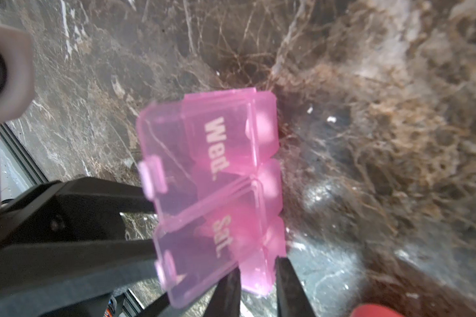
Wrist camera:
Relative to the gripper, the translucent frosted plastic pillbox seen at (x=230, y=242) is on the left.
